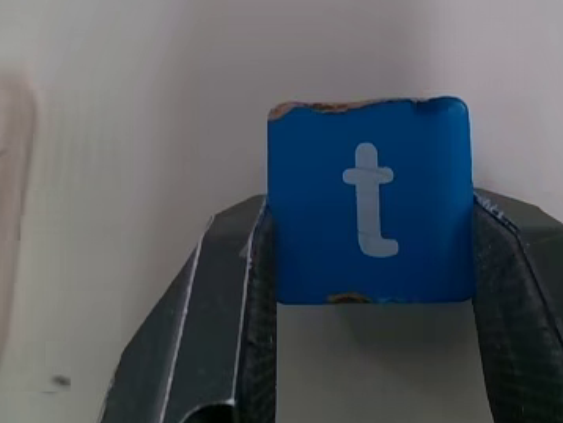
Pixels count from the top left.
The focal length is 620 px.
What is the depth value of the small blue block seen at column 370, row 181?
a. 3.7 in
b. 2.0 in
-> a.
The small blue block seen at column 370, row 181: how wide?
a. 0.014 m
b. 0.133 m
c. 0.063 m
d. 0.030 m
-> d.
